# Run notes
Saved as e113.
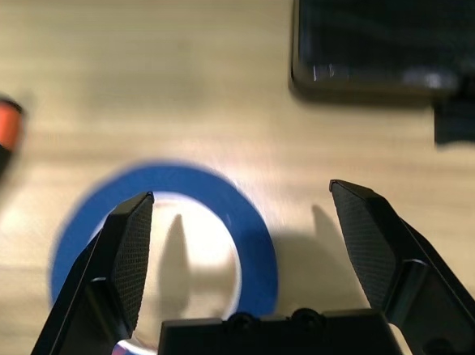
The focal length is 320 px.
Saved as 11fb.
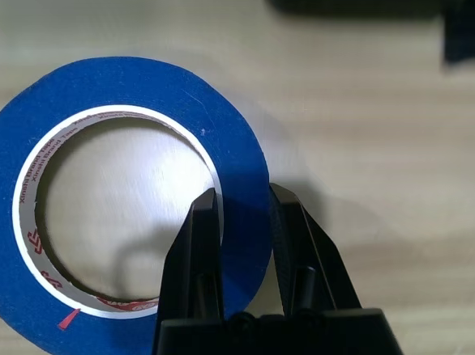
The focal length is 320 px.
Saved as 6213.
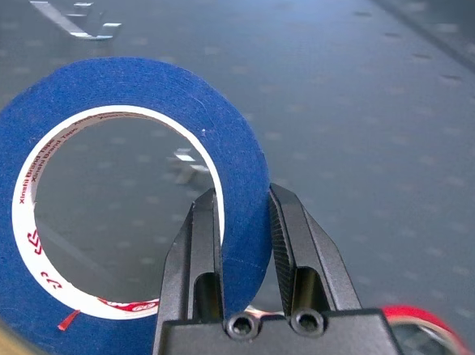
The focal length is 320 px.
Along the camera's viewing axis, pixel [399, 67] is 9.4 inches out.
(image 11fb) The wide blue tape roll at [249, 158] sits 5.2 inches from the camera.
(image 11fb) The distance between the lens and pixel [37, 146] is 4.9 inches.
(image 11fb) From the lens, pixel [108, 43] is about 6.2 inches away.
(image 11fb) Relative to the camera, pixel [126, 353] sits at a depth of 5.1 inches.
